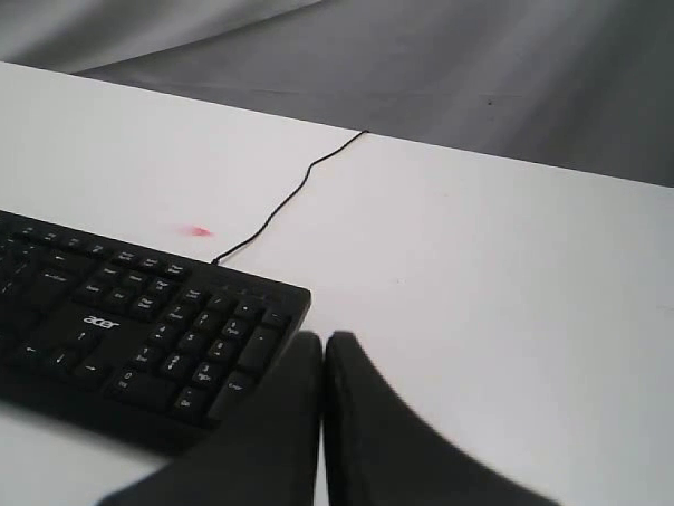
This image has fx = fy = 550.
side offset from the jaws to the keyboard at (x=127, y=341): Left 11 cm.
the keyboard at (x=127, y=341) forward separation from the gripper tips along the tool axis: 20 cm.
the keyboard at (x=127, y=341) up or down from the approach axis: Down.
